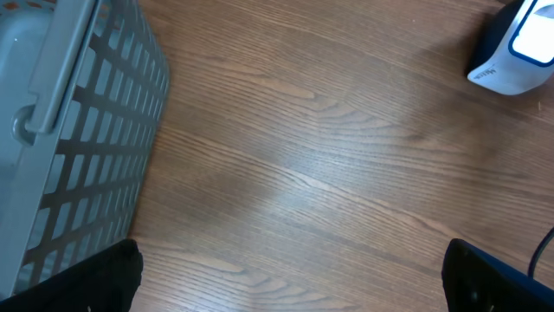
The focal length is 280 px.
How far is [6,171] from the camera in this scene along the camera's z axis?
377 millimetres

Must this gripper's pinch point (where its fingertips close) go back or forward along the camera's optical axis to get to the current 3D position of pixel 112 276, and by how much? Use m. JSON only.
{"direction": "back", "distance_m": 0.017}

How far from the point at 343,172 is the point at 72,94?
0.359m

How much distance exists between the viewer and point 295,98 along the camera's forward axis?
1.416ft

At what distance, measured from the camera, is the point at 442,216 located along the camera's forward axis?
442 mm

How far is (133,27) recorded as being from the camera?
0.784ft

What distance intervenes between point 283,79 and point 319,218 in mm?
220

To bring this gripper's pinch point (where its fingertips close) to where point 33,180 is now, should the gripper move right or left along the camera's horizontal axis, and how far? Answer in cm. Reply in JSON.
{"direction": "left", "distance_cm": 12.8}

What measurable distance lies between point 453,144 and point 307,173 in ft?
0.788

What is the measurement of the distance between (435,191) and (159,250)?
1.419ft

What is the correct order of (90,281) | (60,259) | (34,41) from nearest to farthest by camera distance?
(90,281) < (60,259) < (34,41)

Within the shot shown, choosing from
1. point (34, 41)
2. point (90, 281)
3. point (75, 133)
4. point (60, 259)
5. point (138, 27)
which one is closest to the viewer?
point (90, 281)

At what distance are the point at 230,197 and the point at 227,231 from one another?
0.170 ft

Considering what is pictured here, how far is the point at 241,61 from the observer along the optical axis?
42.8cm

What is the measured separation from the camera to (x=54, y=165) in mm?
176

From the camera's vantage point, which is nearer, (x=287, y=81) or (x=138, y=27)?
(x=138, y=27)

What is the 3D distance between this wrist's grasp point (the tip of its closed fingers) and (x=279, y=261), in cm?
35.0

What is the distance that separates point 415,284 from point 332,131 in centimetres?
27.2

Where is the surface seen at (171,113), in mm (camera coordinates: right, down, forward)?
(-159, -64, 418)

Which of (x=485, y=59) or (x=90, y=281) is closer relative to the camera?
(x=90, y=281)

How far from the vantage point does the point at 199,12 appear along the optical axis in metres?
0.425

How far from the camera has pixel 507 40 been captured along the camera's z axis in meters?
0.385

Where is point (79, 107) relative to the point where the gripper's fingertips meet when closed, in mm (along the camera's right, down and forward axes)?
(-133, -67, 91)

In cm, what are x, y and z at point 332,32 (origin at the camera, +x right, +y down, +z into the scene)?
(8.5, -19.4, 43.9)

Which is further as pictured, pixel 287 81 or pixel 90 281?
pixel 287 81

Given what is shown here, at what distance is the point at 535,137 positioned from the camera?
457 mm

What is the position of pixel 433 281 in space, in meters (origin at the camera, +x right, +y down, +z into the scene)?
(0.243, 0.195, 0.438)
